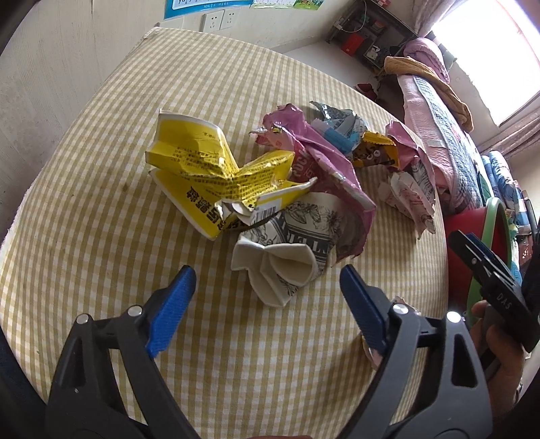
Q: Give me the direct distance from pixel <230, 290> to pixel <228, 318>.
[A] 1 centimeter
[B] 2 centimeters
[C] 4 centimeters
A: [B]
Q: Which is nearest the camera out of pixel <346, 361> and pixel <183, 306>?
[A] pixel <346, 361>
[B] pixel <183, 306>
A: [B]
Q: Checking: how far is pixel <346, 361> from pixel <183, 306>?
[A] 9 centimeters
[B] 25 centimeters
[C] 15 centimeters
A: [C]
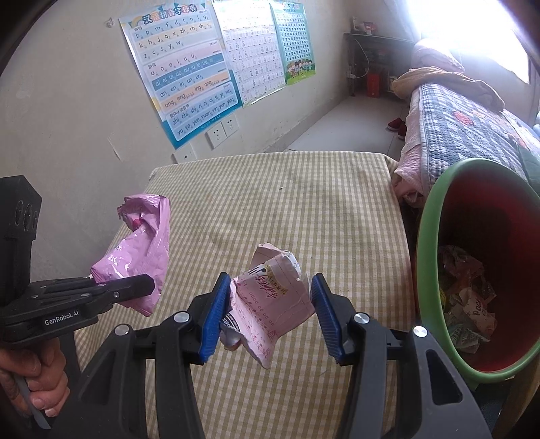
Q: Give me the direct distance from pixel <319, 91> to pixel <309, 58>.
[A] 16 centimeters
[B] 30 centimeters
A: [B]
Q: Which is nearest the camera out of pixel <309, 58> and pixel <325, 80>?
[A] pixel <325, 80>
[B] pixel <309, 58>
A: [B]
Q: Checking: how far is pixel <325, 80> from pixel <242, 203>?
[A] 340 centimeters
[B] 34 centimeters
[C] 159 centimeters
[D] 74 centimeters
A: [C]
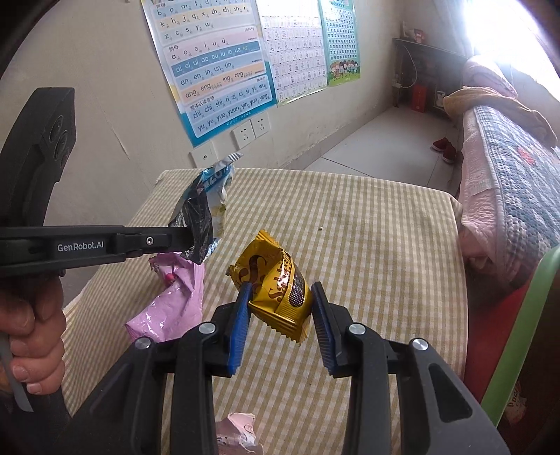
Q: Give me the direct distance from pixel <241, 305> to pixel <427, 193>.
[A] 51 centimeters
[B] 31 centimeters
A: [B]
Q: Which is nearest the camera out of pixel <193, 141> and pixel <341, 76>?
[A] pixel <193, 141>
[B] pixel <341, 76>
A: [A]
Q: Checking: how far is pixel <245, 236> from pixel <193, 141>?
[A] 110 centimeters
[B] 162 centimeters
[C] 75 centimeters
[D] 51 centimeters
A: [D]
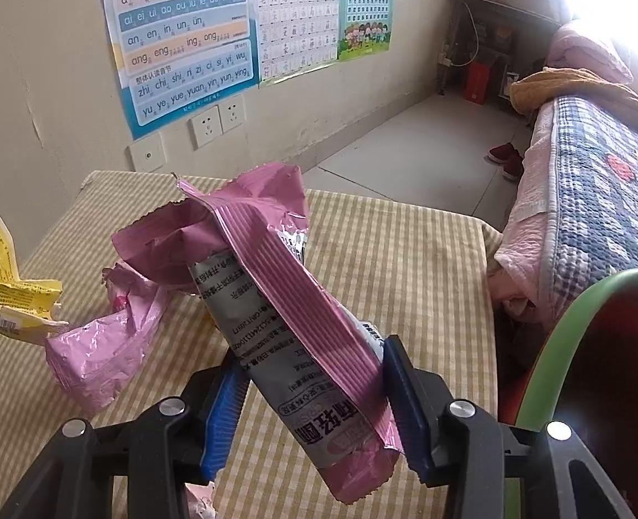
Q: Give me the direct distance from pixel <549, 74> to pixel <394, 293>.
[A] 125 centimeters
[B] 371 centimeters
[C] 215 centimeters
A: [A]
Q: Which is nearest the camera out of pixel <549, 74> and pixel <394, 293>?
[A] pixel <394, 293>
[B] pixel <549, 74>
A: [A]
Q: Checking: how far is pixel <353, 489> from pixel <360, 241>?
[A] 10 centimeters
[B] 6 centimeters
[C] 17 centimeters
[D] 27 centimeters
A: [D]
